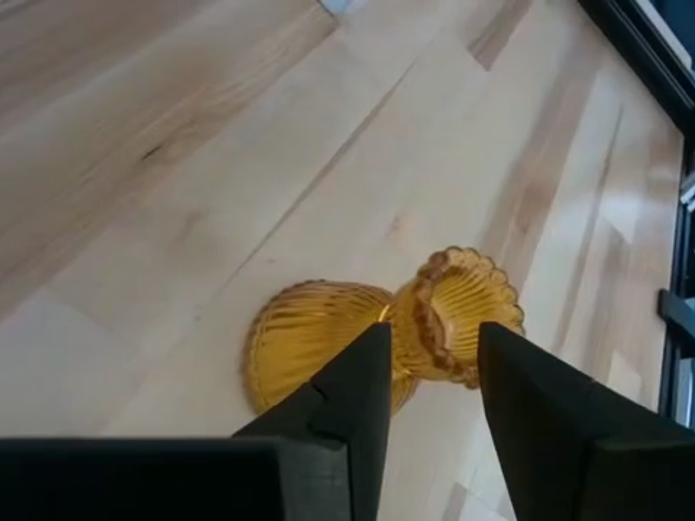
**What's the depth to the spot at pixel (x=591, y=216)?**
354 mm

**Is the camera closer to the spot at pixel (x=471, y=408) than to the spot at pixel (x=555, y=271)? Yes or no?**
Yes

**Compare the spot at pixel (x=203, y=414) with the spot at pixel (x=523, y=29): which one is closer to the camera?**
The spot at pixel (x=203, y=414)

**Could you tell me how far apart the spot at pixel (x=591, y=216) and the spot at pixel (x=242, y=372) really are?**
297 mm

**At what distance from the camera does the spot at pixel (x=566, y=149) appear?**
368 mm

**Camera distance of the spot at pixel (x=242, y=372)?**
190 mm

